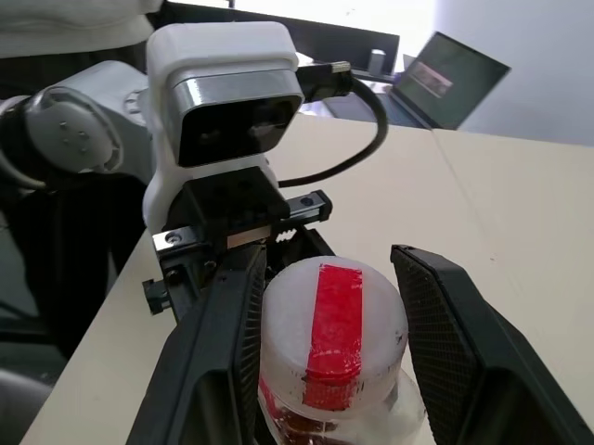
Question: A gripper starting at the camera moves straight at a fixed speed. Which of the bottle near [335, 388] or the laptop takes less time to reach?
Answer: the bottle

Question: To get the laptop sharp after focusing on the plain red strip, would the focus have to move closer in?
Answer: no

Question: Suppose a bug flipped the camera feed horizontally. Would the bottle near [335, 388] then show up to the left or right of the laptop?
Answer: right

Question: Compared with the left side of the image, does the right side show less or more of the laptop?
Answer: more

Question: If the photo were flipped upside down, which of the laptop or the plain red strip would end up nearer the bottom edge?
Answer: the laptop

